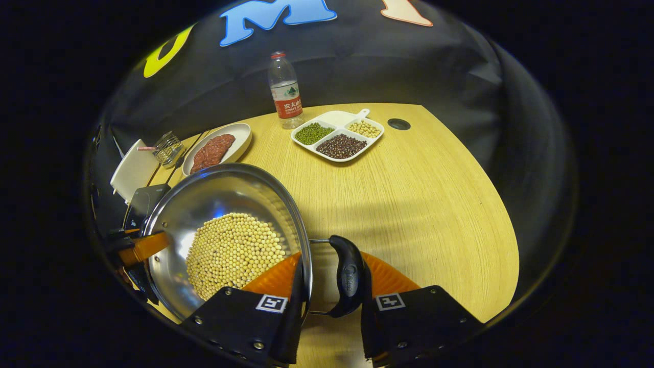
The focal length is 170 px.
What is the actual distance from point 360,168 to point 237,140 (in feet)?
1.074

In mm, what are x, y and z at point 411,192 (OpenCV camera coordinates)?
(120, 8, 213)

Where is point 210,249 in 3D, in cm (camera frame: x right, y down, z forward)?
(-17.4, 10.2, 18.1)

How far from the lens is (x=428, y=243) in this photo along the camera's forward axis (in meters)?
0.162

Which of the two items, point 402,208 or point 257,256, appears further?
point 402,208

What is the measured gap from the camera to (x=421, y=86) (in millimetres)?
358

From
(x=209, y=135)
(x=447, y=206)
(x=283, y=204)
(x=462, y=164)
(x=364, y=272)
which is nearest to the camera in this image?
(x=364, y=272)

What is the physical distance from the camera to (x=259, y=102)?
16.91 inches

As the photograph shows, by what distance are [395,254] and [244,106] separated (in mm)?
595

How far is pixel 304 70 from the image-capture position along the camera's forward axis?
1.135 ft

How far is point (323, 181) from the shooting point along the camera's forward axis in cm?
24.9

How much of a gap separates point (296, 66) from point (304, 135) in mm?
270

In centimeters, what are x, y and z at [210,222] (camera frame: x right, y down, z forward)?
(-18.9, 6.2, 20.9)

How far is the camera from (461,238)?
15.3 centimetres

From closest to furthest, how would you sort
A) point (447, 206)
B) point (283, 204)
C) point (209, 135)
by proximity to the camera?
point (283, 204) < point (447, 206) < point (209, 135)

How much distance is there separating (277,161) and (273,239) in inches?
6.71

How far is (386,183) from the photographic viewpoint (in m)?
0.231

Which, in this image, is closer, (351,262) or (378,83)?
(351,262)

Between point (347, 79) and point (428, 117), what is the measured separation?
0.262 m

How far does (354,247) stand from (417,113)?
1.477 ft

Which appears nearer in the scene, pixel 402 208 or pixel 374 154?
pixel 402 208

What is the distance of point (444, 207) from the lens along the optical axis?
18.8cm

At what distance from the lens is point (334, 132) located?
30.5 cm
